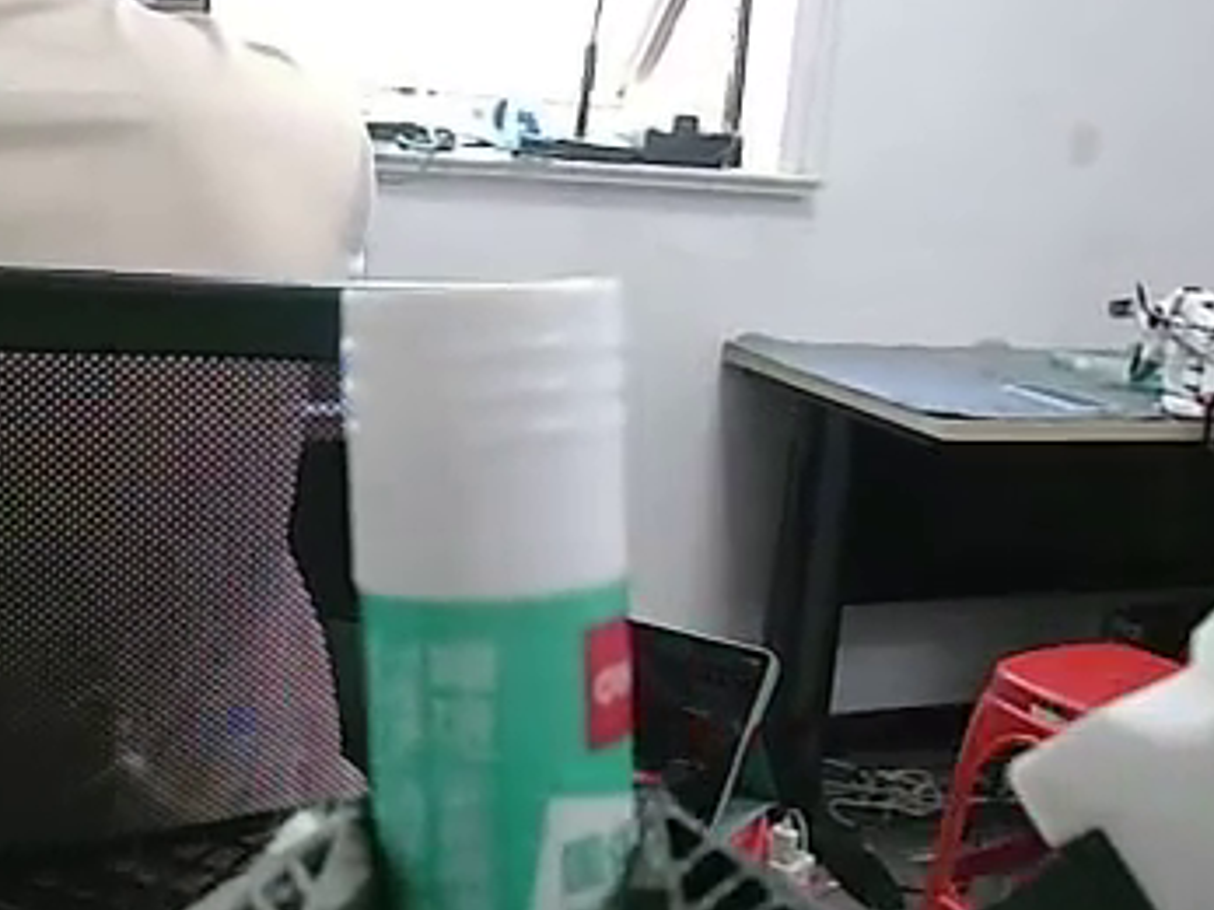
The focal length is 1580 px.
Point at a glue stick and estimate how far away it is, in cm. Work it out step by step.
Position in the image: (481, 390)
Edge pixels: (380, 835), (632, 829)
Size in the image = √((632 − 380)² + (835 − 829)²) = 252 px
Actual size ≈ 1.9 cm
Distance from the camera = focal length × actual size / size in the image = 1580 × 1.9 / 252 = 11.9 cm
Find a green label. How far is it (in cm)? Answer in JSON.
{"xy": [495, 698], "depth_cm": 11.2}
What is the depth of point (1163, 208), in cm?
251.2
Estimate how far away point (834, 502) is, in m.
2.202
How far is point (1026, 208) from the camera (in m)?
2.441
